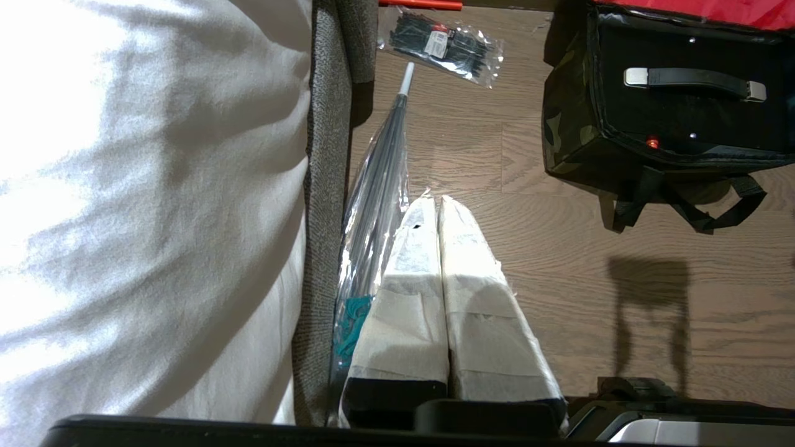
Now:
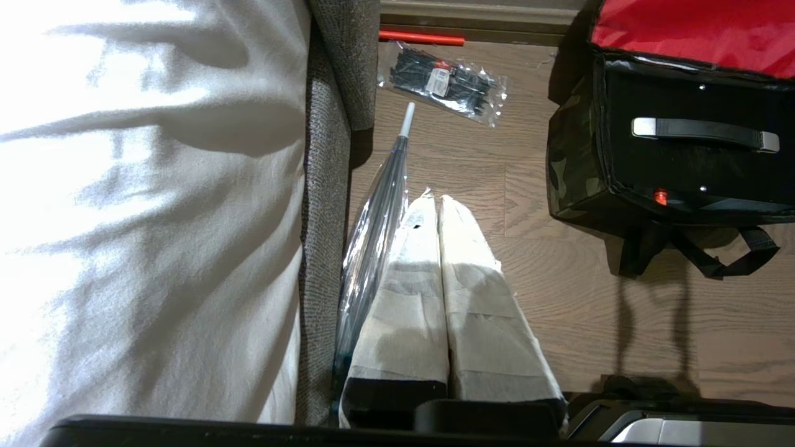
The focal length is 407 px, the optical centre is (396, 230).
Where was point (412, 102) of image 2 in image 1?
[411, 63]
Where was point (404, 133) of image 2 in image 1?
[403, 91]
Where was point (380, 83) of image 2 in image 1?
[380, 46]
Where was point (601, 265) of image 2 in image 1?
[595, 220]
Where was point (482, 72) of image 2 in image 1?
[479, 35]
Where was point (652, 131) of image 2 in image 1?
[644, 81]
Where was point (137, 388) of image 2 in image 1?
[168, 175]
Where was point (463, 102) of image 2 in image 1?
[461, 63]
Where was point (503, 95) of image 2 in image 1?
[500, 58]
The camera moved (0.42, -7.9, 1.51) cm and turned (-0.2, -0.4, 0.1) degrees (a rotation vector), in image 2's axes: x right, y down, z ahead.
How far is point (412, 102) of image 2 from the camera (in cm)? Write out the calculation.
Match in image 1: (411, 63)
Lens distortion: small
With the camera's turn undone = (411, 63) rotated by (0.2, 0.4, -0.1) degrees = (414, 61)
Shift in y = 61 − 102 = -41 px
Pixels from centre = 61 − 230 = -169 px
Depth = (focal length × move down − pixels from centre × move ahead) ÷ shift = (407 × (-7.9) − (-169) × 1.51) ÷ (-41) = (-3215.3 − (-255.19)) ÷ (-41) = -2960.11 ÷ (-41) = 72.2 cm
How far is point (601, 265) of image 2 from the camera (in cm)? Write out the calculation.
Match in image 1: (595, 220)
Lens distortion: small
With the camera's turn undone = (595, 220) rotated by (0.2, 0.4, -0.1) degrees = (599, 218)
Shift in y = 218 − 265 = -47 px
Pixels from centre = 218 − 230 = -12 px
Depth = (focal length × move down − pixels from centre × move ahead) ÷ shift = (407 × (-7.9) − (-12) × 1.51) ÷ (-47) = (-3215.3 − (-18.12)) ÷ (-47) = -3197.18 ÷ (-47) = 68.0 cm
